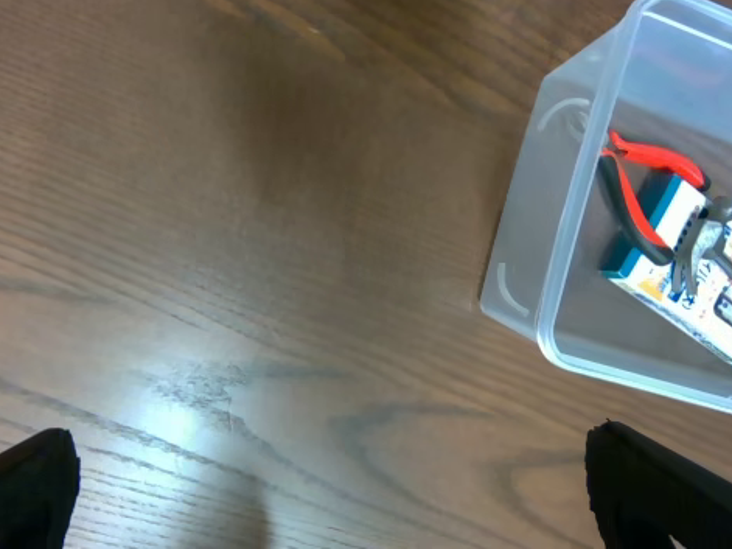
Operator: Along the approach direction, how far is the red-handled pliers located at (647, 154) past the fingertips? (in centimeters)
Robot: about 26.2 centimeters
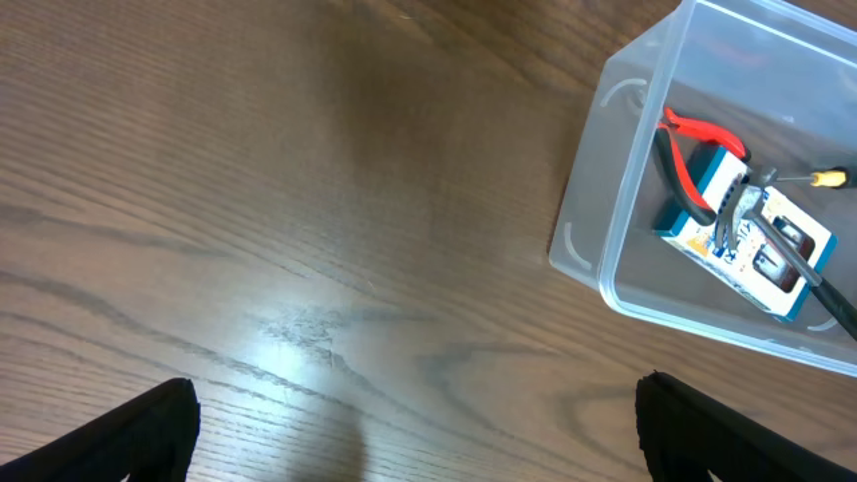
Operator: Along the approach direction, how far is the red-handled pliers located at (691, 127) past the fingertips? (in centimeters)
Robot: about 26.0 centimeters
